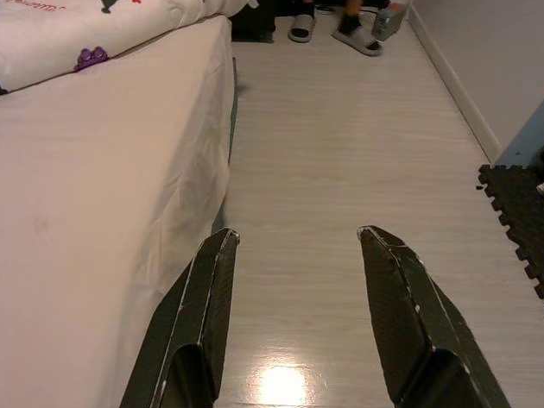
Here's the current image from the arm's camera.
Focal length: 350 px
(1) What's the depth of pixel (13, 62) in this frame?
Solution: 67.0 centimetres
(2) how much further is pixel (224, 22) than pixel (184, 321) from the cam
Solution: 89.0 centimetres
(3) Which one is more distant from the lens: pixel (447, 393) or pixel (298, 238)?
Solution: pixel (298, 238)
